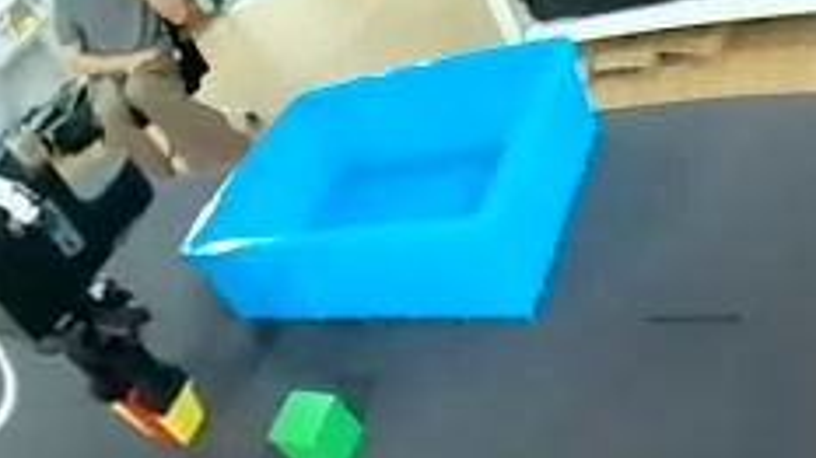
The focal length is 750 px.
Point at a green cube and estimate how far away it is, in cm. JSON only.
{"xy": [316, 431], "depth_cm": 35.0}
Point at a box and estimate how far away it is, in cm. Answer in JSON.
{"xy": [372, 277], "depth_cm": 39.1}
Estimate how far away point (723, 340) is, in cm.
33.0
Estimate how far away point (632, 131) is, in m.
0.461
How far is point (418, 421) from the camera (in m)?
0.369
